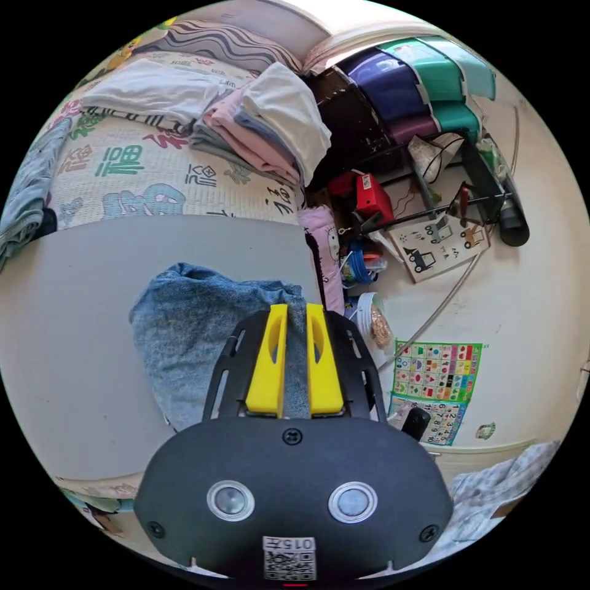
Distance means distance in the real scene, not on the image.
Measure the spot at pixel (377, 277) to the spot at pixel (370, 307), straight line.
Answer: That's roughly 32.4cm.
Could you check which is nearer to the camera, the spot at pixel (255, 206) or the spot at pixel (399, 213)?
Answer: Going with the spot at pixel (255, 206).
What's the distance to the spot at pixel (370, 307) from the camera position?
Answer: Approximately 104.2cm.
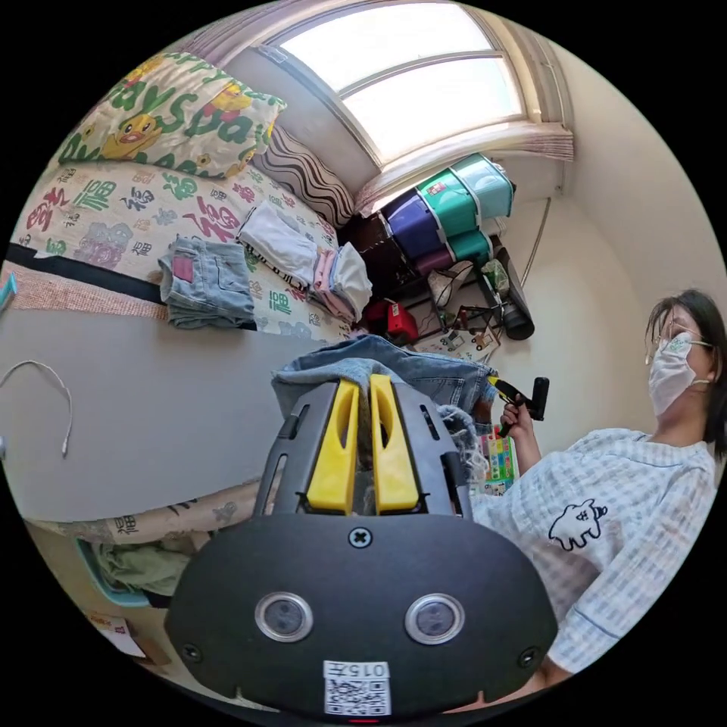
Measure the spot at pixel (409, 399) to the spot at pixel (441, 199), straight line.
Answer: That's roughly 170.1cm.
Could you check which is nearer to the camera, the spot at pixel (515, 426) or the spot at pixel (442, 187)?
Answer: Going with the spot at pixel (515, 426).
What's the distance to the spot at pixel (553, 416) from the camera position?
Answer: Approximately 133.8cm.
